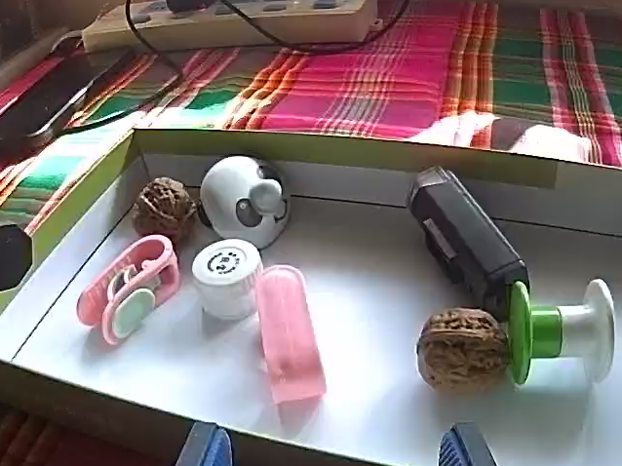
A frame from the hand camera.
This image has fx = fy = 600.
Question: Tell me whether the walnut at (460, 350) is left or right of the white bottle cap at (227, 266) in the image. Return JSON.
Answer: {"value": "right"}

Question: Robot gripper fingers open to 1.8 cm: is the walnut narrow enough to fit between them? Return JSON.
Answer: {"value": false}

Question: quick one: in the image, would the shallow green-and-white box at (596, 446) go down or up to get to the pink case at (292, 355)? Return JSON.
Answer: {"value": "up"}

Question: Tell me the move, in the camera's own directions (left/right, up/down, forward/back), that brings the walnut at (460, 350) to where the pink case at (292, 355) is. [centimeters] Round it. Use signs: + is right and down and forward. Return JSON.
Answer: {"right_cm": -5, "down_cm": 0, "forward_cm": 1}

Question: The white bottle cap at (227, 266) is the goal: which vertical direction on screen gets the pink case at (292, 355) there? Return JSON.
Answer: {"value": "up"}

